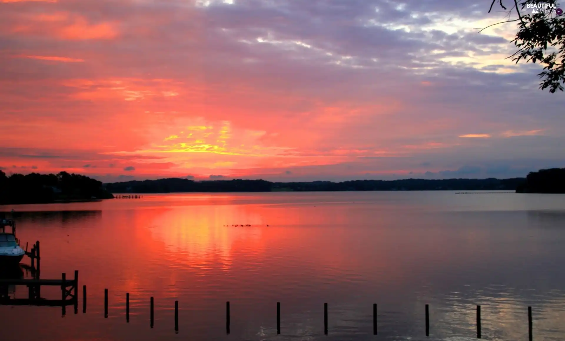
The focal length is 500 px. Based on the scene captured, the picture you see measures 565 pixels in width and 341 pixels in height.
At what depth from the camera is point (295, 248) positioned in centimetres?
5800

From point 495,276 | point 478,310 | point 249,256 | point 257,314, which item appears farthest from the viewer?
point 249,256

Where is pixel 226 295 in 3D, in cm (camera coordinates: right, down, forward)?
(-372, 824, 3294)

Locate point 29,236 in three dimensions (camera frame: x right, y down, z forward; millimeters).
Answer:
(-36595, 9462, 72188)

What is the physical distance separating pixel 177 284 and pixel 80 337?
41.0 ft

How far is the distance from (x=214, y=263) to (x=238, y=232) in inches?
1238

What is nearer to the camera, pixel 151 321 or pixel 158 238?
pixel 151 321

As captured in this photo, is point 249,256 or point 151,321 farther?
point 249,256

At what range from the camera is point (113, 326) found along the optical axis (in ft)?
85.7

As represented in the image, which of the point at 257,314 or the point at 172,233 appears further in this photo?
the point at 172,233

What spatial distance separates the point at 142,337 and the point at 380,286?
18.1 m

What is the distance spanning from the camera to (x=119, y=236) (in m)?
74.1

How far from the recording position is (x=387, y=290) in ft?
113

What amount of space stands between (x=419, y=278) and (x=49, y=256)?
3776 cm

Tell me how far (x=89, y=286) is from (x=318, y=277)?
1692 cm

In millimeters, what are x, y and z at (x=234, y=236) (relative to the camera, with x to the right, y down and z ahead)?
(-6959, 9613, 72688)

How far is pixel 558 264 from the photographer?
148ft

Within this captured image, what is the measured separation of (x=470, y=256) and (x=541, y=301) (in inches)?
792

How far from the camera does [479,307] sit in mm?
23297

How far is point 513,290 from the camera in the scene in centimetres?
3462

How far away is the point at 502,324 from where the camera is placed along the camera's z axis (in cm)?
2630

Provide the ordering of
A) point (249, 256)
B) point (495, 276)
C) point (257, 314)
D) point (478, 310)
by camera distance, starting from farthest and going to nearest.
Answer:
1. point (249, 256)
2. point (495, 276)
3. point (257, 314)
4. point (478, 310)

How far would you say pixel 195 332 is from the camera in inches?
987
